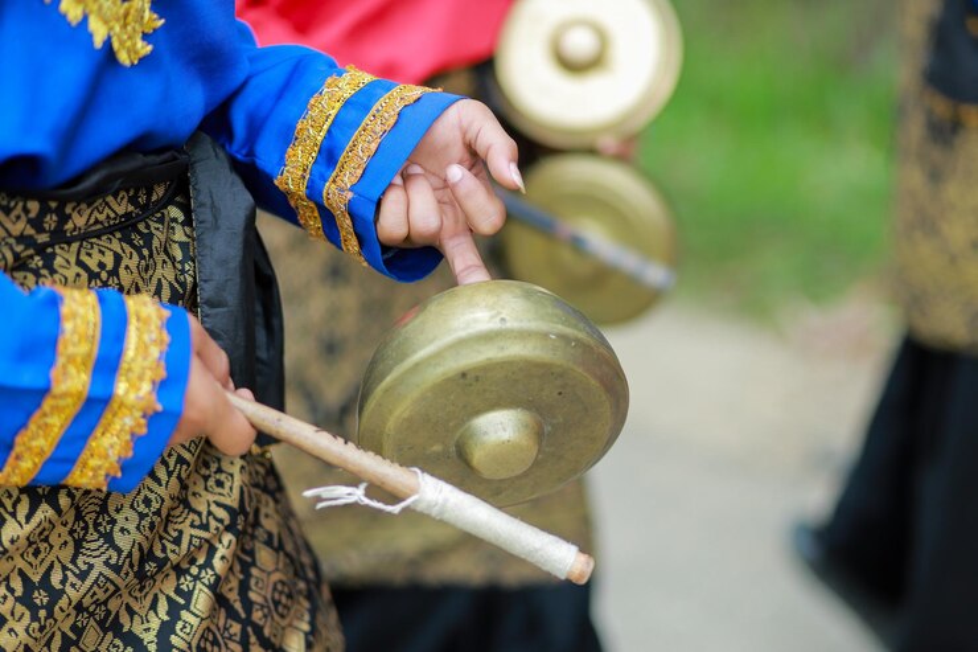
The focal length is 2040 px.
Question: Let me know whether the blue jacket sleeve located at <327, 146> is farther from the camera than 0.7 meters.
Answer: yes

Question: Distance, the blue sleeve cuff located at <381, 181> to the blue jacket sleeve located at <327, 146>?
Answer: 0.05 meters

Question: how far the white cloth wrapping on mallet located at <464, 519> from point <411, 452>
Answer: 0.06 meters

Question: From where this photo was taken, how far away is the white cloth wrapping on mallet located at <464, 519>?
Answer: 1.23 meters

